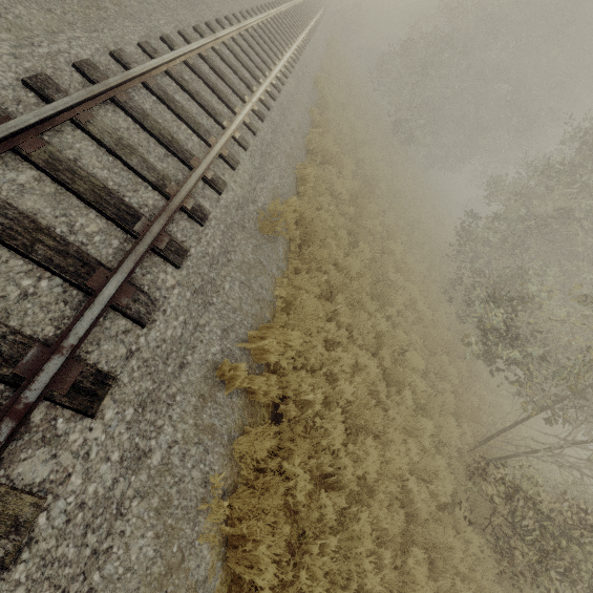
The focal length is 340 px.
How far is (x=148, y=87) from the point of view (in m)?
5.55

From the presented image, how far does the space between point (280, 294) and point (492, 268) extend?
1399 centimetres

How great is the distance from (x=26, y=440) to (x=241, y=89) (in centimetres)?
885

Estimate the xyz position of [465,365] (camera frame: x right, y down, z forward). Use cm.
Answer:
(583, 241, 1163)

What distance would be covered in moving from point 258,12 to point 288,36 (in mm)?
2342

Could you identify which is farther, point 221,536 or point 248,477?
point 248,477

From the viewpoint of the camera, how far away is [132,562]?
255cm

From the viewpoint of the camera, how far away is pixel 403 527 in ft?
19.6

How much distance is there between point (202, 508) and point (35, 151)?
3.90m

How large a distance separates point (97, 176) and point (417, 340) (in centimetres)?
877

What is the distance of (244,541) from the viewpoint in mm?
3438

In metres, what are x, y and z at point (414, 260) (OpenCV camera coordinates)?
(4.83, -1.45, 13.97)

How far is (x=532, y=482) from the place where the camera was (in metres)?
7.34

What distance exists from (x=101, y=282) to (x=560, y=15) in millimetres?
26253

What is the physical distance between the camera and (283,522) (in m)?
4.02

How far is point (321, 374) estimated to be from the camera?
6.08 meters

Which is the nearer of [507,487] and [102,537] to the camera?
[102,537]

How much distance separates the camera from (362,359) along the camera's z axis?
6.73 meters

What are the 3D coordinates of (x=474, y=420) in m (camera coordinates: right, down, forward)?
(5.40, 3.76, 10.16)

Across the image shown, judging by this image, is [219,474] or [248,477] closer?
[219,474]

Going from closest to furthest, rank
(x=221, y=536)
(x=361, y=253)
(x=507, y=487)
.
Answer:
1. (x=221, y=536)
2. (x=507, y=487)
3. (x=361, y=253)

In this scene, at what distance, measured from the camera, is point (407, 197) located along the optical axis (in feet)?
65.5

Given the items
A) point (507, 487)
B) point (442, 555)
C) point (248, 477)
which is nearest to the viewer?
point (248, 477)
